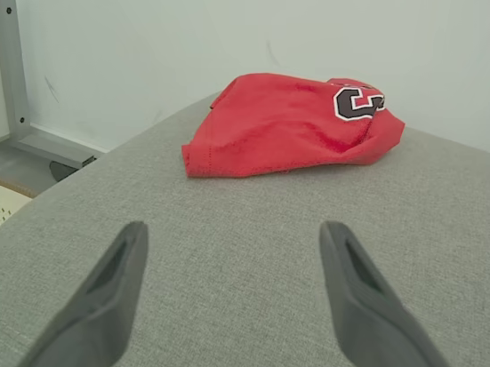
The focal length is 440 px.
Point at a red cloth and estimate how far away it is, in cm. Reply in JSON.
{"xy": [286, 123], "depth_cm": 38.3}
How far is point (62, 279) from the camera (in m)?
0.281
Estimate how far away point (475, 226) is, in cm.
33.9
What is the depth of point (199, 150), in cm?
35.5
